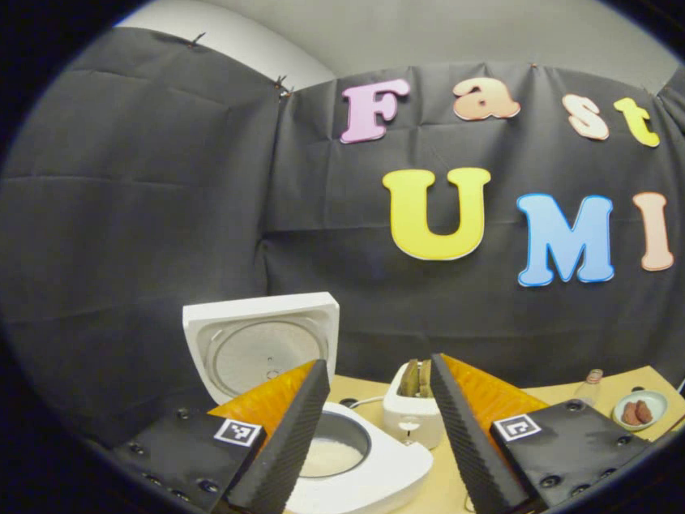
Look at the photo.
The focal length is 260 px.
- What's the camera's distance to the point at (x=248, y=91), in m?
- 0.880 metres.
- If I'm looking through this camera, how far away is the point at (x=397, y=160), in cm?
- 81.8 centimetres or so.
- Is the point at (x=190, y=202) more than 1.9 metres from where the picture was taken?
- No
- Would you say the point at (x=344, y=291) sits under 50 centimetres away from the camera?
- No
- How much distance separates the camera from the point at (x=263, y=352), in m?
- Depth: 0.402 metres.
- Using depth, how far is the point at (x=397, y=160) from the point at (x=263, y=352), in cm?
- Roughly 77.0 centimetres.
